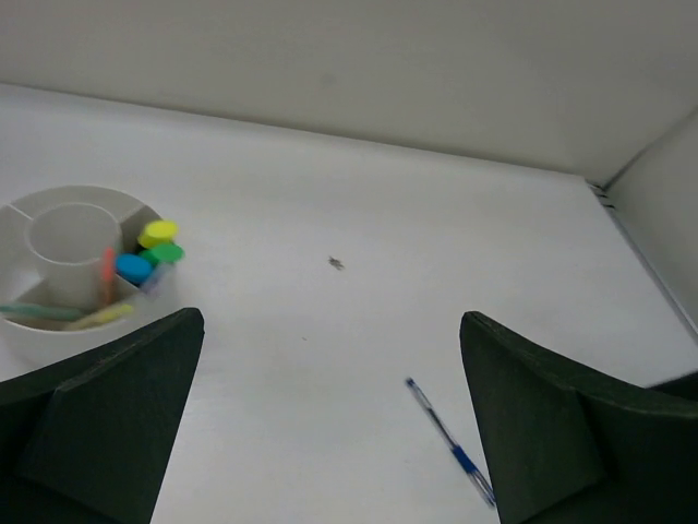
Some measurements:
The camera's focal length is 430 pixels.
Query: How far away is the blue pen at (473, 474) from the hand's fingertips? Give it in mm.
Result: 368 mm
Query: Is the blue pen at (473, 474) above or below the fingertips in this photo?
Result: below
